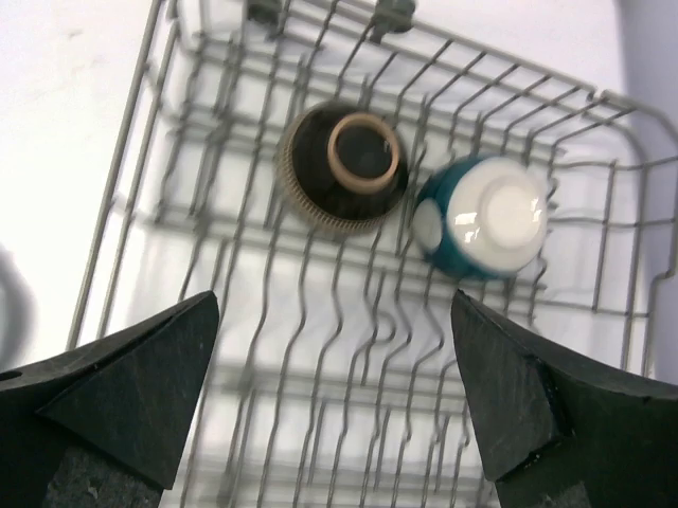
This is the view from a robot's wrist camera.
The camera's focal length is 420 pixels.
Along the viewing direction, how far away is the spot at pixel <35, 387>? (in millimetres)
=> Close to 66mm.
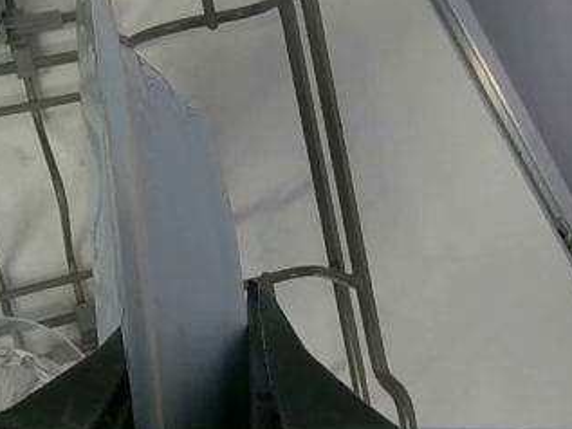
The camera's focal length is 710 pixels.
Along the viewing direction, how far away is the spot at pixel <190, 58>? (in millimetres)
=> Close to 300mm.
